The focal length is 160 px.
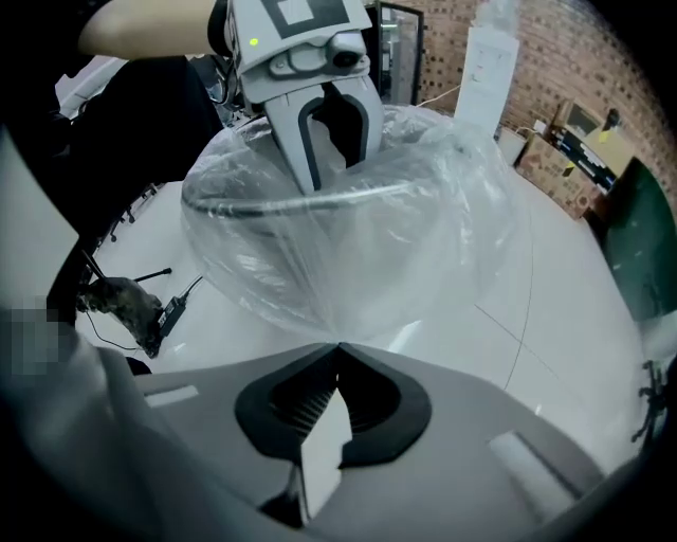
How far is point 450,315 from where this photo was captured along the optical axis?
30.2cm

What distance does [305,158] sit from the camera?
123mm

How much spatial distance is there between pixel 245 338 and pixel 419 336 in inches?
14.71

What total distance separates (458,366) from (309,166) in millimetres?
417

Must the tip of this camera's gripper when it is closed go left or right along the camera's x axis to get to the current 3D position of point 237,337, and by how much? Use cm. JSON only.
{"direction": "left", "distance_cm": 22.5}

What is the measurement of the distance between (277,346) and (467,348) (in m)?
0.400

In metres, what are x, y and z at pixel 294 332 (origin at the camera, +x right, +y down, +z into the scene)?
(-0.093, 0.141, 0.312)

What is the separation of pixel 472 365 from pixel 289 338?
1.283 ft

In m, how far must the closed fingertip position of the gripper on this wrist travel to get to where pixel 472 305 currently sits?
0.379

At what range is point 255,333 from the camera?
31.5cm

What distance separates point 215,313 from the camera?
342 mm

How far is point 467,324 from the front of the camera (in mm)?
287

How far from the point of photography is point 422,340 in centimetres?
28.7

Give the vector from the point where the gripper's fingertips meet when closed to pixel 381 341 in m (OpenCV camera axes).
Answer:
(0.091, 0.099, 0.188)

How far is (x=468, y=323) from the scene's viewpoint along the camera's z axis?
287 millimetres

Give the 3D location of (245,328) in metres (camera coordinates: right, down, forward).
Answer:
(-0.213, 0.145, 0.321)

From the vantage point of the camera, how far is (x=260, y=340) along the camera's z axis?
30.7 cm

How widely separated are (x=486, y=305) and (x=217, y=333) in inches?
25.75

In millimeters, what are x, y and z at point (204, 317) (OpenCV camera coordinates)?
(-356, 137, 338)

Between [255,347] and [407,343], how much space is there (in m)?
0.319

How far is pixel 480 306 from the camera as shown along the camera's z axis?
0.986ft
